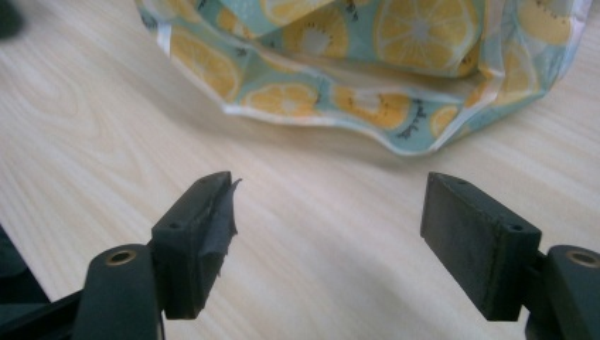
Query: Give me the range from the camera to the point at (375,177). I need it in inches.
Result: Around 6.3in.
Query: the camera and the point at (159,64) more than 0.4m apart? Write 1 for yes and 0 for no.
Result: 0
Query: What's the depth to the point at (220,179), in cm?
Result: Approximately 9.1cm.
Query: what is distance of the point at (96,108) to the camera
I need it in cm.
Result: Maybe 19.9cm.
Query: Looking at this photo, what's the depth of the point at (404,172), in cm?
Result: The depth is 16.0cm.
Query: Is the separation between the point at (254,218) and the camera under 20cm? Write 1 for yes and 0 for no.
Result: 1
